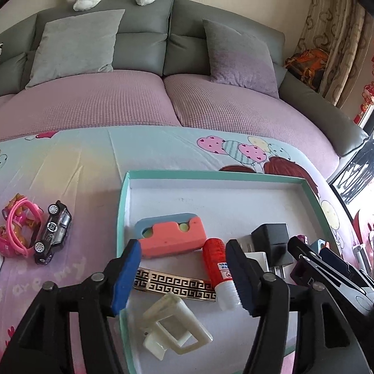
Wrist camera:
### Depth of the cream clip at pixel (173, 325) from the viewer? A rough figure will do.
Its depth is about 11 cm.

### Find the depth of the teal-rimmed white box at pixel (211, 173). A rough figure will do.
Depth: 22 cm.

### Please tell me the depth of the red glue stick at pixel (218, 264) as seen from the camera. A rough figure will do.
It's roughly 14 cm from the lens.

